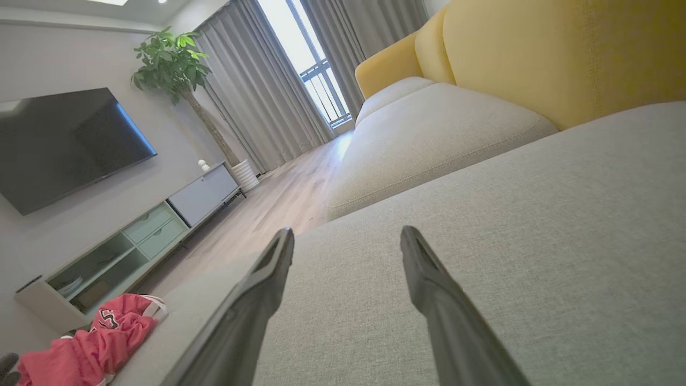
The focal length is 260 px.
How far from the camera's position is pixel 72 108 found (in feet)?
6.668

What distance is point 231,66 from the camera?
3556mm

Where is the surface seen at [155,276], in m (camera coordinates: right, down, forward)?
(-1.617, 0.540, 2.235)

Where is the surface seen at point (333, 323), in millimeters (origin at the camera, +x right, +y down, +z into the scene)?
(-10, 109, 263)

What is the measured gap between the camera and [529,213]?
263 millimetres

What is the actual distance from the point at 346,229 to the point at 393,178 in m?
0.252

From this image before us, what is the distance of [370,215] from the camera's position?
17.04 inches

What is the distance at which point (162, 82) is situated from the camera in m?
2.858

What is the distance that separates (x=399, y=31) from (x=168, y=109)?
2881 mm

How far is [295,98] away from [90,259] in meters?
2.896

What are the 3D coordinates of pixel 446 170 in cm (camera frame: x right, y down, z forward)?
(22.6, -9.6, 57.8)

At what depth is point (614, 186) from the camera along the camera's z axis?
240mm

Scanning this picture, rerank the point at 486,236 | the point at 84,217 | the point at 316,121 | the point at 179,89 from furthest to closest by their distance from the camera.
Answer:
the point at 316,121
the point at 179,89
the point at 84,217
the point at 486,236

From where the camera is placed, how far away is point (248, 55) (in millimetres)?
3461

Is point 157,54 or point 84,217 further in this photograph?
point 157,54

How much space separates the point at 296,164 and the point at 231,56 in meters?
1.708

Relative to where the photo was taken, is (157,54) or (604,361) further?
(157,54)

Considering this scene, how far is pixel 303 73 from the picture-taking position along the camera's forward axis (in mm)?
3605

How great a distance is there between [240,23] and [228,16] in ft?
0.602

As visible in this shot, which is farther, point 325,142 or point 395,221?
point 325,142

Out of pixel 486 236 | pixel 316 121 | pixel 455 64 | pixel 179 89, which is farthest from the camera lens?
pixel 316 121

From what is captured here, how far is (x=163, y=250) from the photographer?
2091 mm

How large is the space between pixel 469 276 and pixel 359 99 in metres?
3.665
